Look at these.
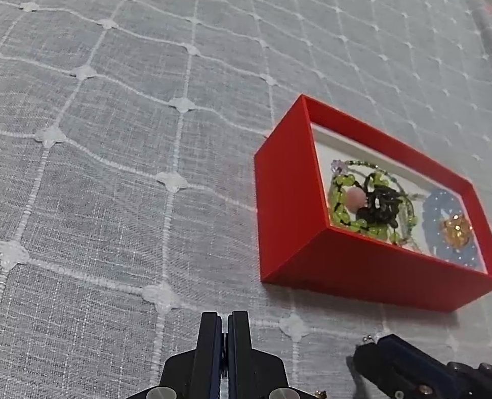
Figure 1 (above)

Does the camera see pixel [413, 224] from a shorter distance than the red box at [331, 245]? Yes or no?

No.

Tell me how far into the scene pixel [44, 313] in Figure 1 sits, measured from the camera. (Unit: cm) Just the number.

13.3

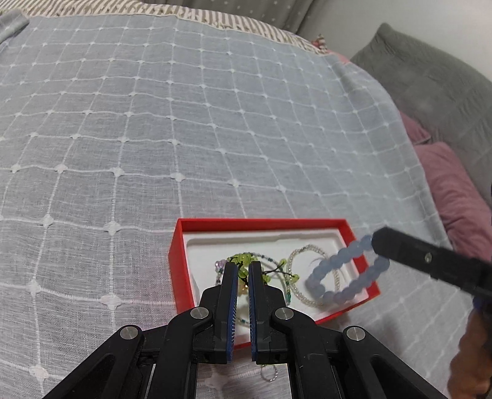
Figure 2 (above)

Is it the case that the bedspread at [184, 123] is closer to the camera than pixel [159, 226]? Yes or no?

No.

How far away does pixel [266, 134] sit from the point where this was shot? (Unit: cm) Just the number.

41.5

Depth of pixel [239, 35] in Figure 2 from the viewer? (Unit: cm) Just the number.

52.3

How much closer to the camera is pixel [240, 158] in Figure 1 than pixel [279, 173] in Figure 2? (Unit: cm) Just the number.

10.2

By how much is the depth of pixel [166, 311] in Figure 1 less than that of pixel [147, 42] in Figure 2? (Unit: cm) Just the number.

25.2

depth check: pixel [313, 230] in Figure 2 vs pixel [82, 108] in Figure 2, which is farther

pixel [82, 108] in Figure 2

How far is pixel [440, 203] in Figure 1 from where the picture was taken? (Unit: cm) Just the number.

24.9

